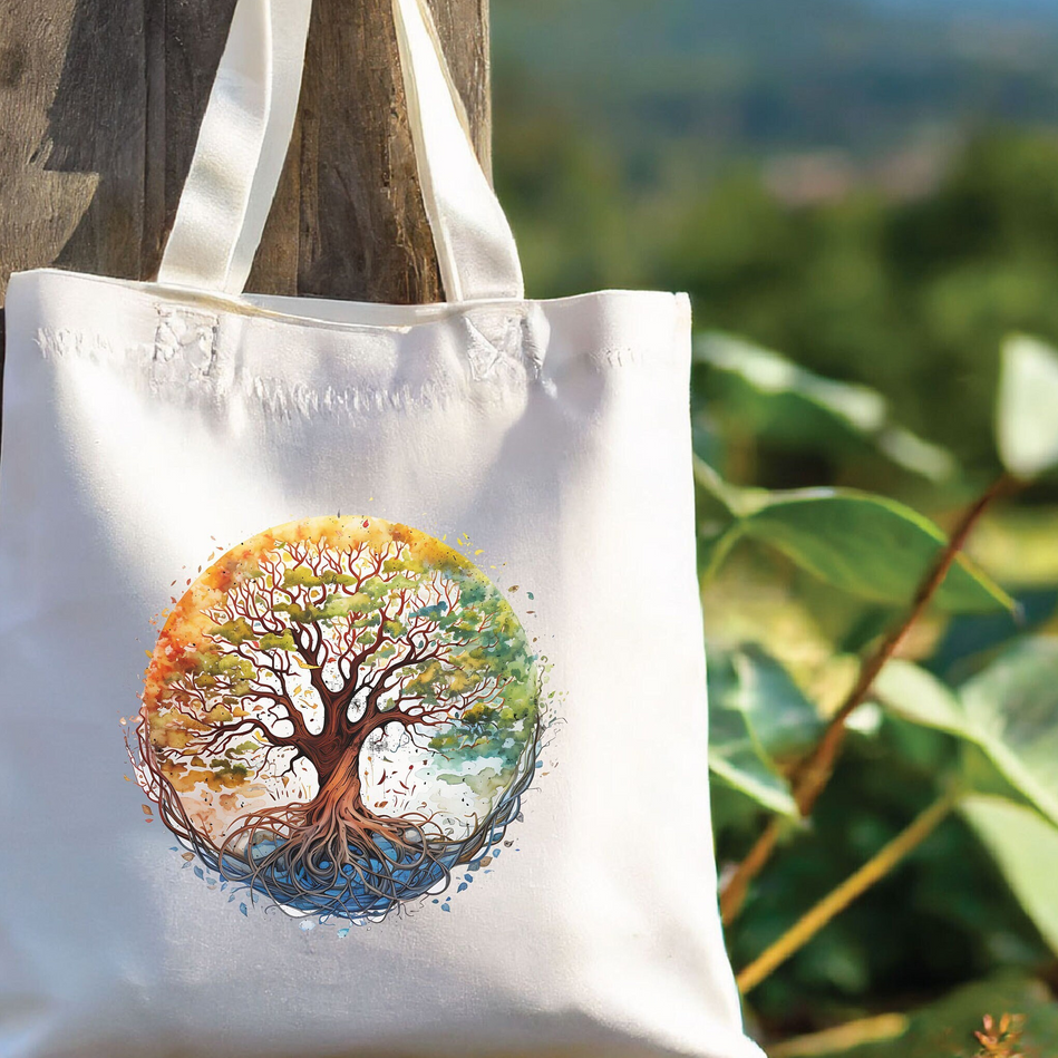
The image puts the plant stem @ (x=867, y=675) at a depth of 112.0 centimetres.
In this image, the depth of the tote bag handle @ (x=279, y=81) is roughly 98.1 centimetres.
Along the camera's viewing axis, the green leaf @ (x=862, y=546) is 112.2 centimetres out.
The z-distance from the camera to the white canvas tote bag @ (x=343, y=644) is 90.1 centimetres.
